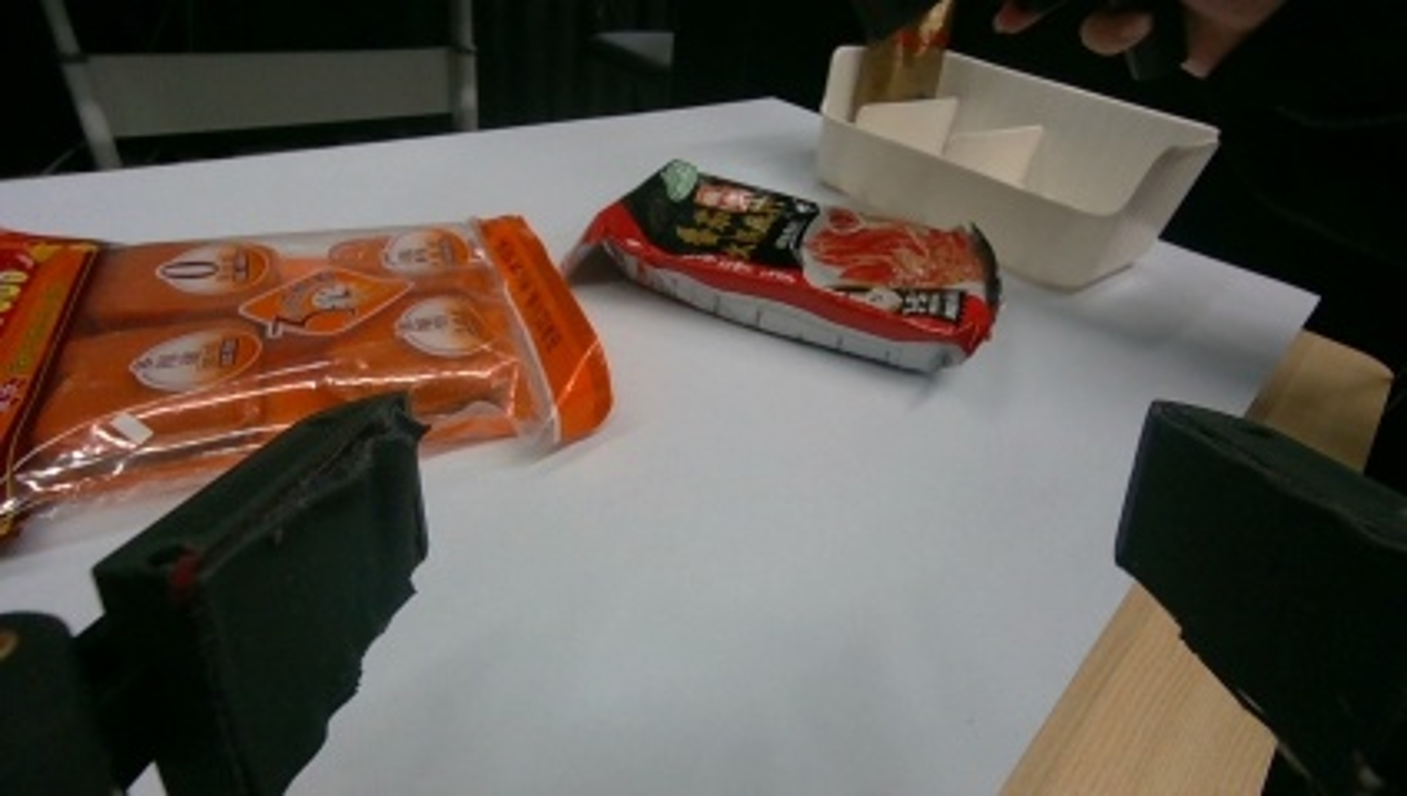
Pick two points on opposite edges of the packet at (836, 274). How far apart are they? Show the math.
Real size ≈ 18.9 cm
Edges: (594, 220), (995, 310)
Size in pixels = √((995 - 594)² + (310 - 220)²) = 411 px
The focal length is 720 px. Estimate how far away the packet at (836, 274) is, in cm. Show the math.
Depth = focal length × real size / size in pixels = 720 × 18.9 / 411 = 33.1 cm
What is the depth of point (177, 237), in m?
0.338
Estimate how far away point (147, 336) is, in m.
0.241
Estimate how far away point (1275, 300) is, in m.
0.478
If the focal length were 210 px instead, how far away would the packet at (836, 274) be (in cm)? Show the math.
Depth = focal length × real size / size in pixels = 210 × 18.9 / 411 = 9.7 cm
